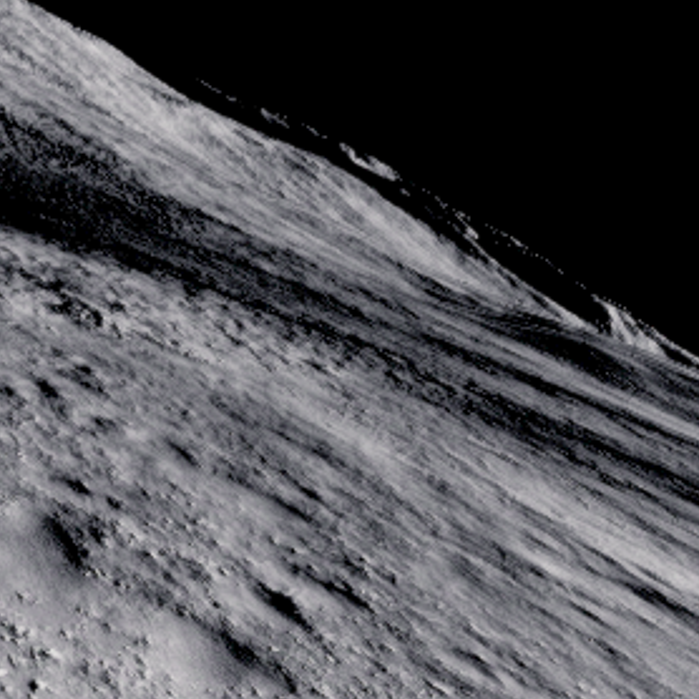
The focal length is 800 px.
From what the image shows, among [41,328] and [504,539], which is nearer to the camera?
[504,539]

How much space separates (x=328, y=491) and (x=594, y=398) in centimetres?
4417

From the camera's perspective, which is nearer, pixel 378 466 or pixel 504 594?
pixel 504 594

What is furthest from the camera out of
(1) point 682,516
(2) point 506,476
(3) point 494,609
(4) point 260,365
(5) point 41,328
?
(1) point 682,516

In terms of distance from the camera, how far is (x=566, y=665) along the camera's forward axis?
28.0 feet

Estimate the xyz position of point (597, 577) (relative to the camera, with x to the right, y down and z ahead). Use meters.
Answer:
(4.15, 3.86, 13.76)

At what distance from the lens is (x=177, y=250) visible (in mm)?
55145

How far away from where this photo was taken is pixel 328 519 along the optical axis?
10.2 m

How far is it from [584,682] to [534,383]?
41482 mm

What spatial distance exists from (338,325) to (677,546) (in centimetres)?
2715

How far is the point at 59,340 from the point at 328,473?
5.76 m

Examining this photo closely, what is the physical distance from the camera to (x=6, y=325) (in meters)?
14.0

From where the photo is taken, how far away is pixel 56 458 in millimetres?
8105

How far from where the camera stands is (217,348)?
22.7 meters

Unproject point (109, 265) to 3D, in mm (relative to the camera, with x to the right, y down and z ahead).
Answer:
(-11510, -3977, 37887)

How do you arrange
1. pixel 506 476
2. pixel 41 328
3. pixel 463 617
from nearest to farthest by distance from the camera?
pixel 463 617
pixel 41 328
pixel 506 476

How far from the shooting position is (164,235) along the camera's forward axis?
2394 inches

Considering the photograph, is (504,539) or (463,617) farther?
(504,539)

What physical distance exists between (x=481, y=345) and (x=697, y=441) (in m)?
20.4

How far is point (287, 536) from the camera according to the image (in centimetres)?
879

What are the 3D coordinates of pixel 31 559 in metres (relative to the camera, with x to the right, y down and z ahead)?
(-2.33, 1.54, 5.74)

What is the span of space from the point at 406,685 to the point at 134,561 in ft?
7.87

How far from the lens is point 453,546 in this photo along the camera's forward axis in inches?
453
